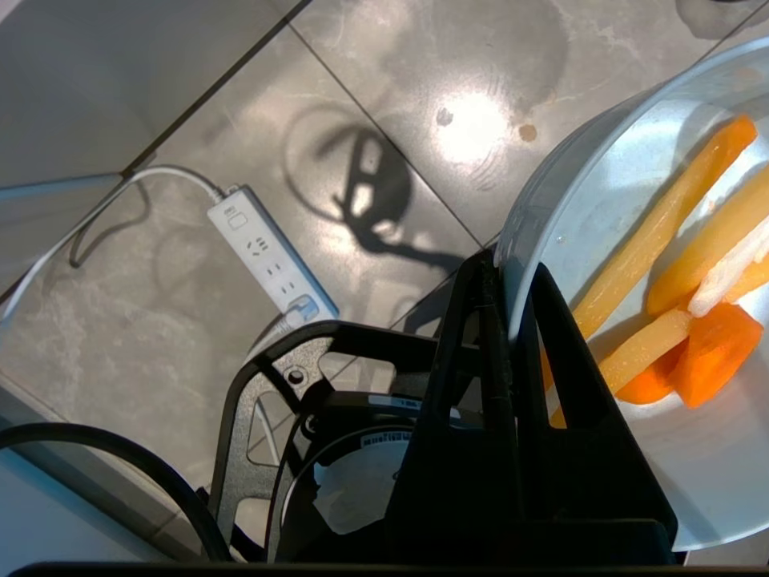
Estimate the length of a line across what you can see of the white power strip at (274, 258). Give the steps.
Real span ≈ 6.1 cm
Edges: (253, 275), (291, 246)
Span in pixels = √((291 − 253)² + (275 − 246)²) = 48 px
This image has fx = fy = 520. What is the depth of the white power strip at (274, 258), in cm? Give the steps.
Depth = focal length × real span / span in pixels = 520 × 6.1 / 48 = 66.1 cm
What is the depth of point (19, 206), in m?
0.43
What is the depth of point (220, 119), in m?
0.64
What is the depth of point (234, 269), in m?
0.69
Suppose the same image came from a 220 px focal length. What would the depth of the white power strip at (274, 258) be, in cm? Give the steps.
Depth = focal length × real span / span in pixels = 220 × 6.1 / 48 = 28.0 cm
